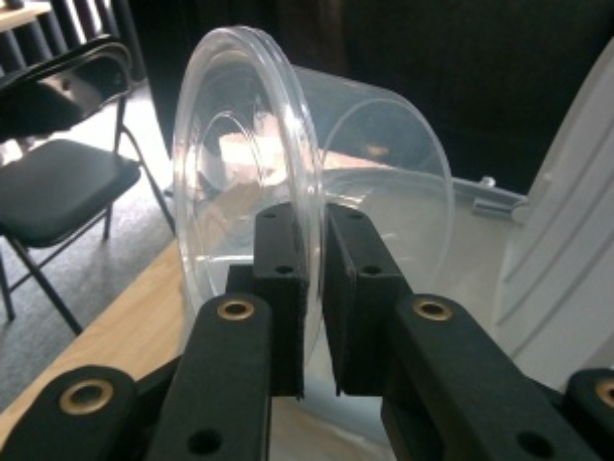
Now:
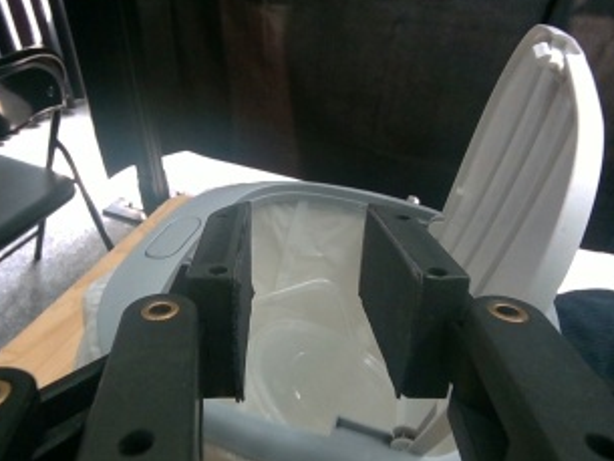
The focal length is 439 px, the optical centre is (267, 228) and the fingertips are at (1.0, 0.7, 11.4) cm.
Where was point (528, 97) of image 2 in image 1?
out of view
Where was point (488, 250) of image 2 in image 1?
[588, 239]
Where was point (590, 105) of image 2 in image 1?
out of view
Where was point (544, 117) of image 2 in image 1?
out of view
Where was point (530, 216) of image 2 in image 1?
out of view
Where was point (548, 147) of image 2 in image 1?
out of view
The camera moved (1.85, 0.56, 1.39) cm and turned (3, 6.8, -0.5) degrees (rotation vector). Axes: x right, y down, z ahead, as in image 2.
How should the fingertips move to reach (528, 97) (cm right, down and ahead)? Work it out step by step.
Match in image 1: out of view, so can't triangulate
Estimated depth ≈ 17.3 cm
Right of the camera = (x − centre x) × depth / focal length = (528 − 267) × 17.3 / 439 = 10.3 cm
Down from the camera = (y − centre y) × depth / focal length = (97 − 228) × 17.3 / 439 = -5.2 cm
From the fingertips = (right, down, depth) − fingertips = (10.3, -5.2, 17.3) − (1.0, 0.7, 11.4) = (9.3, -5.9, 5.9) cm
Between the fingers? no
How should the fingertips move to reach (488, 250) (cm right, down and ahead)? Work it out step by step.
Match in image 1: (588, 239)
Lens distortion: small, but there's too little parallax to triangulate reliably
Estimated depth ≈ 16.7 cm
Right of the camera = (x − centre x) × depth / focal length = (488 − 267) × 16.7 / 439 = 8.4 cm
Down from the camera = (y − centre y) × depth / focal length = (250 − 228) × 16.7 / 439 = 0.8 cm
From the fingertips = (right, down, depth) − fingertips = (8.4, 0.8, 16.7) − (1.0, 0.7, 11.4) = (7.4, 0.1, 5.3) cm
Between the fingers? no
